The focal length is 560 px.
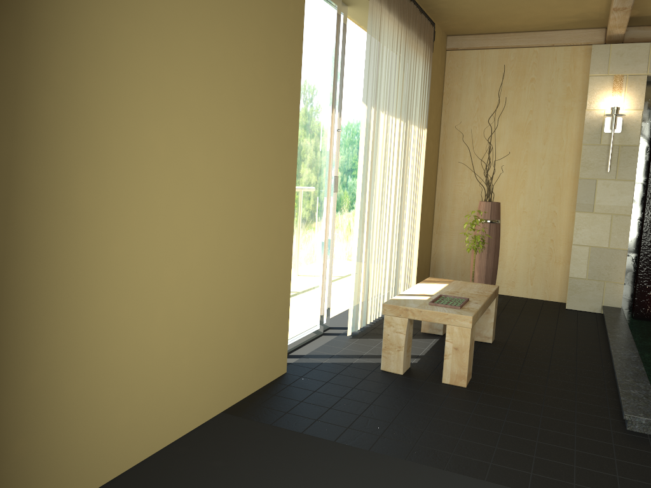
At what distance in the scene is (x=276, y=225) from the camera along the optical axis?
2928 mm

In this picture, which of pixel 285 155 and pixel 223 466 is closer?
pixel 223 466

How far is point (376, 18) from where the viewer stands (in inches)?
152

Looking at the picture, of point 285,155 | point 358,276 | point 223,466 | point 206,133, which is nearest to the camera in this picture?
point 223,466

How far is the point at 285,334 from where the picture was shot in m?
3.13

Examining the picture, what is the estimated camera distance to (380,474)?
2.14 meters

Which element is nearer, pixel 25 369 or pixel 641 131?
pixel 25 369

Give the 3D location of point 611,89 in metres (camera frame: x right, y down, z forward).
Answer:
(2.55, -1.31, 5.03)

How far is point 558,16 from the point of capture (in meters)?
5.06

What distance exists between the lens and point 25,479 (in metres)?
1.67

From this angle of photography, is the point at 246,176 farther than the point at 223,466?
Yes

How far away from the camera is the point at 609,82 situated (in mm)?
5036

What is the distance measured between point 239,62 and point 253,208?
668mm

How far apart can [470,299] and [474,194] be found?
2613 mm

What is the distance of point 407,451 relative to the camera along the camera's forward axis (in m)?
2.33

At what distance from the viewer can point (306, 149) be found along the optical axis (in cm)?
353

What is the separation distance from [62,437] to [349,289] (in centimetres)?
406

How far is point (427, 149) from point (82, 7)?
4.27m

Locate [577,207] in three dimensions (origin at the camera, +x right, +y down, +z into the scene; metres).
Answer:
(2.33, -0.26, 5.21)

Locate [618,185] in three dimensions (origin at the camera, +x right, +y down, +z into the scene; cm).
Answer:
(263, -45, 506)

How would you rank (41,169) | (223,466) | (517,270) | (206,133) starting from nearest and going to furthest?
(41,169) < (223,466) < (206,133) < (517,270)

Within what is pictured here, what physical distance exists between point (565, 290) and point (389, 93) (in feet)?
9.33

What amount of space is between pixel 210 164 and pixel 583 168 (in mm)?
4014
